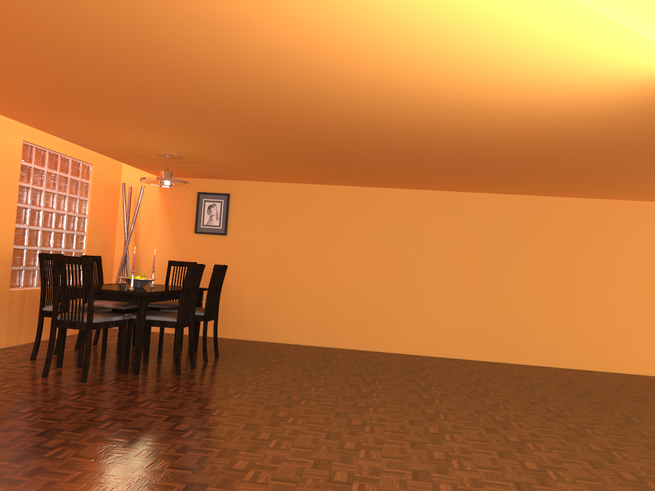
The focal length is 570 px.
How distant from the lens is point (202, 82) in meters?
2.82

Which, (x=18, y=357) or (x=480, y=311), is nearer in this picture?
(x=18, y=357)

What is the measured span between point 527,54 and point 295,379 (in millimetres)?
2829

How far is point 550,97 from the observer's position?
2.67 metres

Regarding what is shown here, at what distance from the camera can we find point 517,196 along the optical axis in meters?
5.80

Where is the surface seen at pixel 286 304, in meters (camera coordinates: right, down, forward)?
(-0.43, 0.63, 6.05)

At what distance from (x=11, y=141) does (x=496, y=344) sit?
4788mm

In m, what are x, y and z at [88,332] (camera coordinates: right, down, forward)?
(-1.54, 0.56, 3.66)

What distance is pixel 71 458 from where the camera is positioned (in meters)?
2.30

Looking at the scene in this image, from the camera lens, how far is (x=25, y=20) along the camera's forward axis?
2.19 m

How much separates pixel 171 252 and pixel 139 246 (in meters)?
0.39

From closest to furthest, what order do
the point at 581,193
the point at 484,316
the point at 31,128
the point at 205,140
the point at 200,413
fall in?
the point at 200,413 < the point at 205,140 < the point at 31,128 < the point at 581,193 < the point at 484,316

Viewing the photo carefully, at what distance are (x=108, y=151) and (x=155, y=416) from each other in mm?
2813

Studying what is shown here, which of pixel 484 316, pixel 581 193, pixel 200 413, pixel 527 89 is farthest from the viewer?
pixel 484 316

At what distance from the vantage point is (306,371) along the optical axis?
454 cm

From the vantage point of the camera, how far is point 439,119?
10.5ft

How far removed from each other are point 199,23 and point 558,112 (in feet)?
6.04

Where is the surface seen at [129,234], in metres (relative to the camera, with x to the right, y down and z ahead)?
(-2.08, -0.12, 5.97)

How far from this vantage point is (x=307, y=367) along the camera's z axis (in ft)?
15.4

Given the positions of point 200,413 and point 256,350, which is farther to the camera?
point 256,350

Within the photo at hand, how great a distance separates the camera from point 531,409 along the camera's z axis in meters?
3.75

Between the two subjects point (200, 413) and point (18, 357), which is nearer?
point (200, 413)

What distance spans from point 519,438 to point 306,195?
3.64 metres
